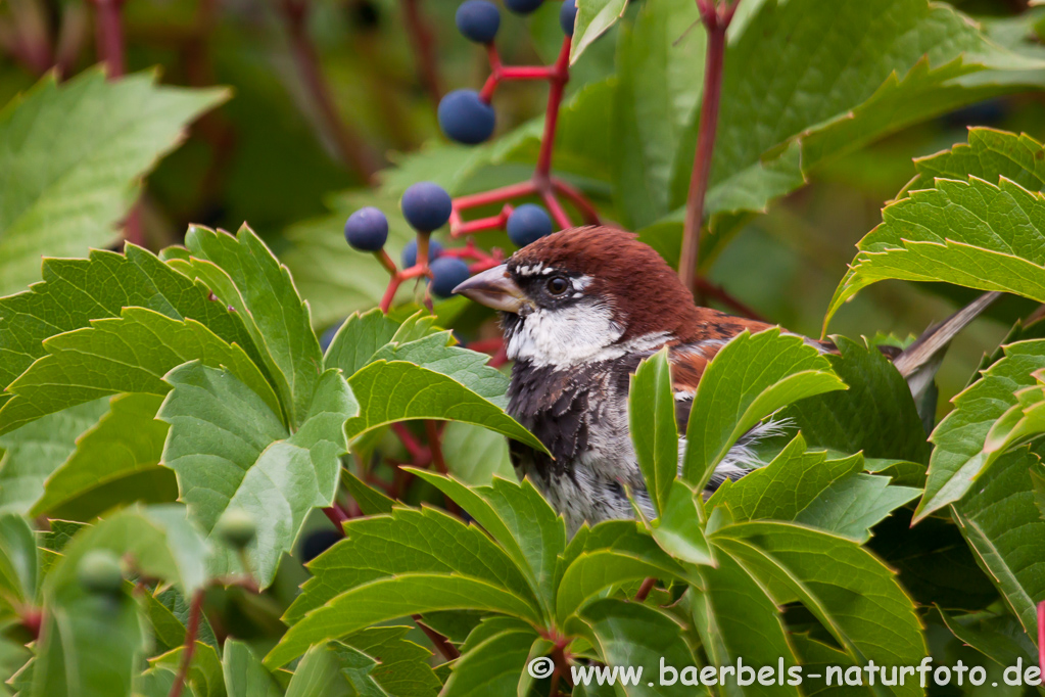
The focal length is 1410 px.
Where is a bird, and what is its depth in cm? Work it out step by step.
Location: (600, 352)
Edge pixels: (508, 356), (935, 368)
Apparent size = √((935 − 508)² + (368 − 356)²) = 427 px
Physical size ≈ 7.5 cm
Distance from the camera = focal length × physical size / apparent size = 1410 × 7.5 / 427 = 24.8 cm
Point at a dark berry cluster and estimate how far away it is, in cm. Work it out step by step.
Location: (422, 221)
Edge pixels: (361, 207), (467, 278)
Apparent size = √((467 − 361)² + (278 − 207)²) = 128 px
Physical size ≈ 2.1 cm
Distance from the camera = focal length × physical size / apparent size = 1410 × 2.1 / 128 = 23.1 cm
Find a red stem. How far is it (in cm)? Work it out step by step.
Location: (553, 107)
Edge pixels: (540, 177), (566, 37)
Apparent size = √((566 − 540)² + (177 − 37)²) = 142 px
Physical size ≈ 2.4 cm
Distance from the camera = focal length × physical size / apparent size = 1410 × 2.4 / 142 = 23.8 cm
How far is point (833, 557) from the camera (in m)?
0.17
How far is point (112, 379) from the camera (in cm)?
18.8
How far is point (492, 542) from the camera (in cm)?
17.6
